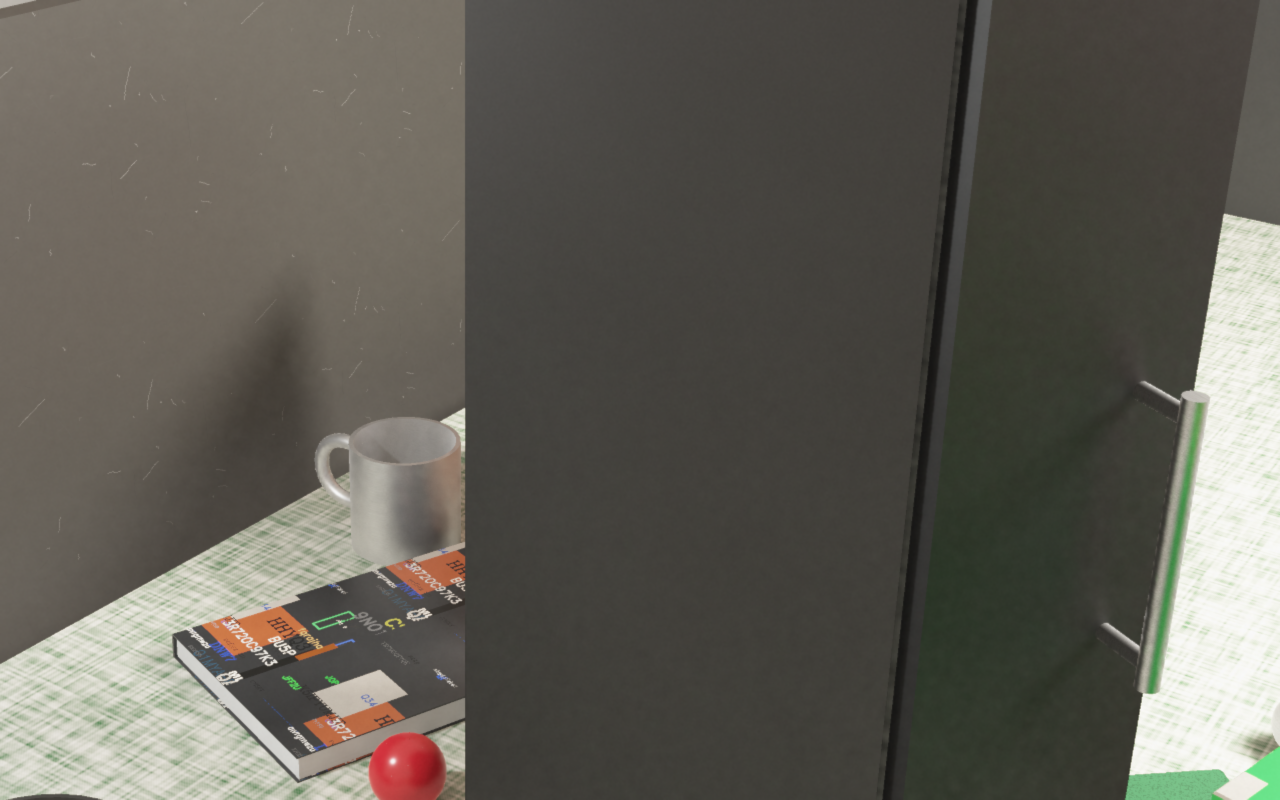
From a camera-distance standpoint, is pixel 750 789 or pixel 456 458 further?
pixel 456 458

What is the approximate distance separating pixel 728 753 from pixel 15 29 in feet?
2.13

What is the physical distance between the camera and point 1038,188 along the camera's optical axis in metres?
0.72

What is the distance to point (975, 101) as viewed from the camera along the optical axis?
0.70 meters

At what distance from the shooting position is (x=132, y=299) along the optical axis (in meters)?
1.33

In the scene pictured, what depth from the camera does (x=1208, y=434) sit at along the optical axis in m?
1.57

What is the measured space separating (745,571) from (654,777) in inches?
4.69

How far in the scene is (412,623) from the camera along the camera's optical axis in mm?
1236

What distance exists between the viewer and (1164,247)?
764 millimetres

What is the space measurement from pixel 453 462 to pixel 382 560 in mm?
82

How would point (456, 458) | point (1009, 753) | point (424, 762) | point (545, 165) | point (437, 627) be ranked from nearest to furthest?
point (545, 165)
point (1009, 753)
point (424, 762)
point (437, 627)
point (456, 458)

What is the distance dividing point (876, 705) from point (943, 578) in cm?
6.7

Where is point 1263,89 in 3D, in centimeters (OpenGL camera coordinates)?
(63.0, 31.4, -200.5)

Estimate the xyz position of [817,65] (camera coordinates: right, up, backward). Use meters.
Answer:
(0.064, 0.121, -0.718)

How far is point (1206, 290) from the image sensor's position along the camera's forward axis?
0.78 metres

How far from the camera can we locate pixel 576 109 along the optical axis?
0.77 meters

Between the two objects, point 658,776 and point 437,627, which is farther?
point 437,627
